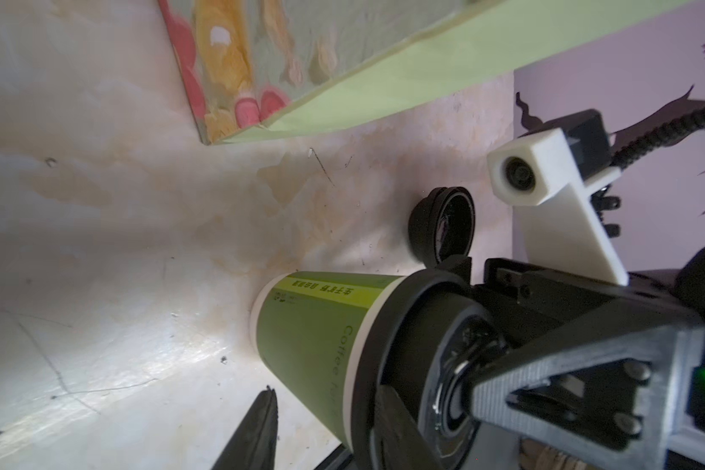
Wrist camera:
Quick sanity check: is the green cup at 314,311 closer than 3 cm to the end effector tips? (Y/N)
N.
